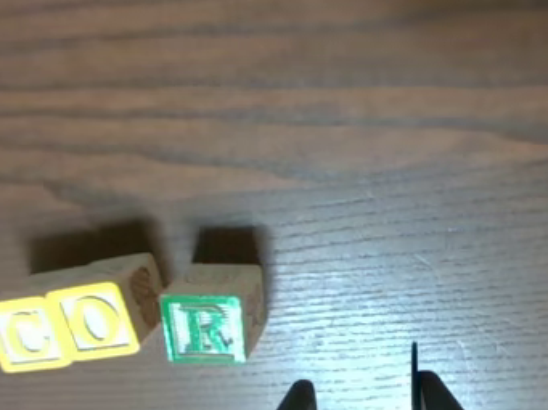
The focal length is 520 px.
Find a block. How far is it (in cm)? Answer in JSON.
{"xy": [212, 303], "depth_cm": 18.5}
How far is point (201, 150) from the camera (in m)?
0.200
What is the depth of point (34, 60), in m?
0.196
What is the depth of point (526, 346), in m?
0.212
